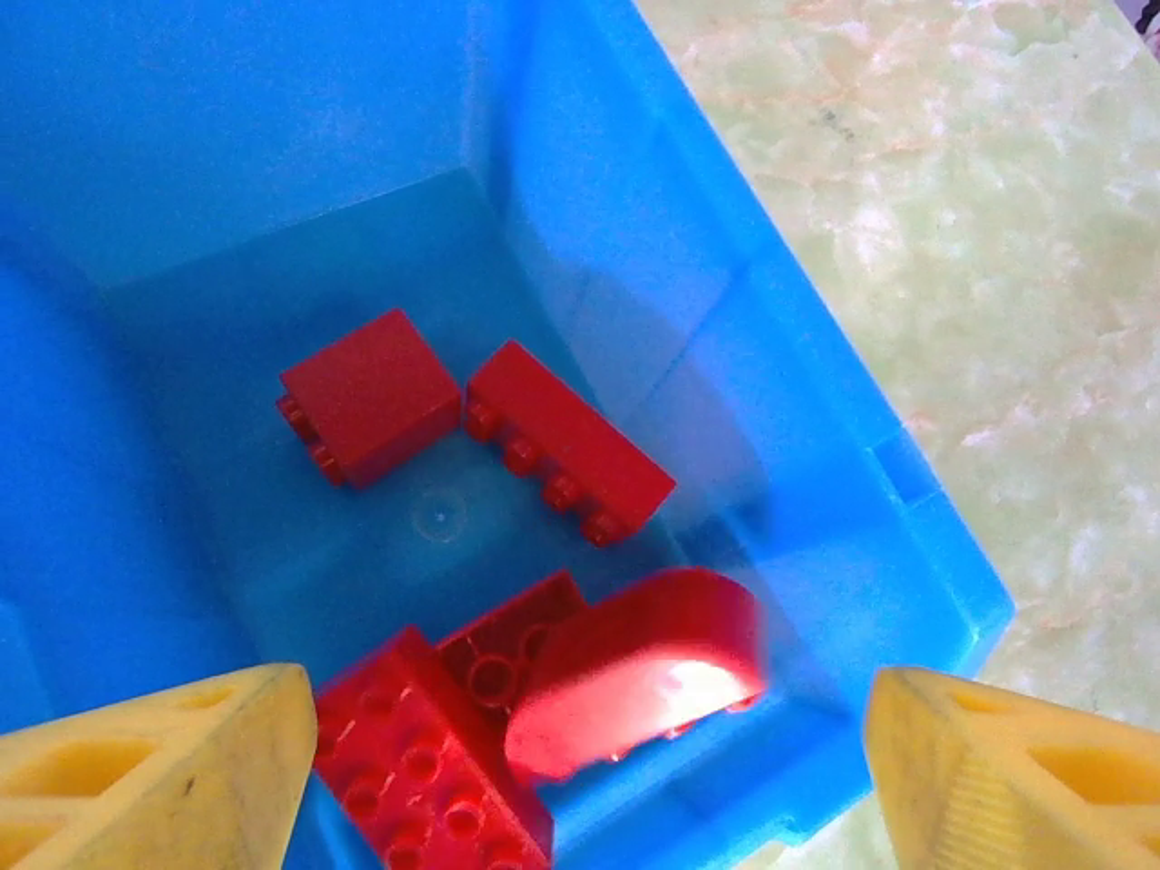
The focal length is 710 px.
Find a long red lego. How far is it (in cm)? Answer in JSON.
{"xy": [408, 756], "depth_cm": 15.2}
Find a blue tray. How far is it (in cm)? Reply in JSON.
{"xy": [256, 176], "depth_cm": 21.0}
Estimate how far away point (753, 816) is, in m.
0.162
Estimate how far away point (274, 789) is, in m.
0.083
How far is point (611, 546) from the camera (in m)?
0.227
